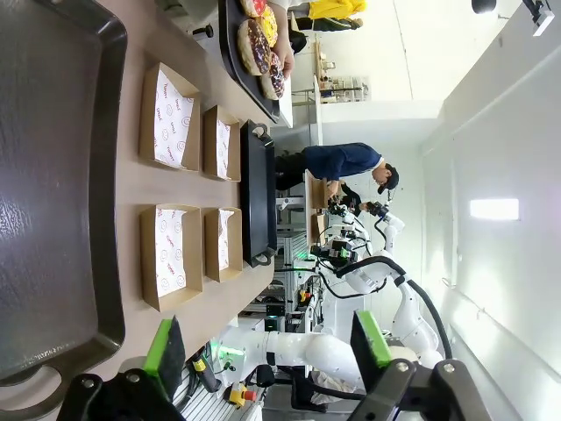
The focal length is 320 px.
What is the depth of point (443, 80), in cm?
378.4
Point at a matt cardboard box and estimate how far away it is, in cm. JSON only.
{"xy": [215, 146], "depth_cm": 58.8}
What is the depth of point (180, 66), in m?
0.518
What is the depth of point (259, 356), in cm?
94.5
